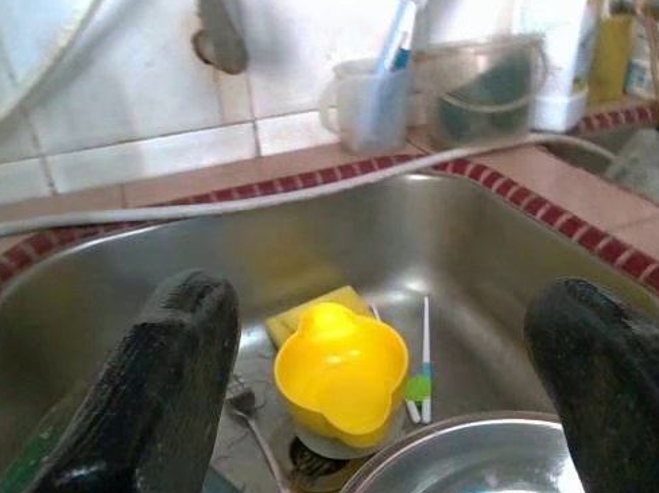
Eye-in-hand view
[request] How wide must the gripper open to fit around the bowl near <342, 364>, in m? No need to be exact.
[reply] 0.11 m
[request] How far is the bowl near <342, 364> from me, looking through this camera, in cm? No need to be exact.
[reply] 46 cm
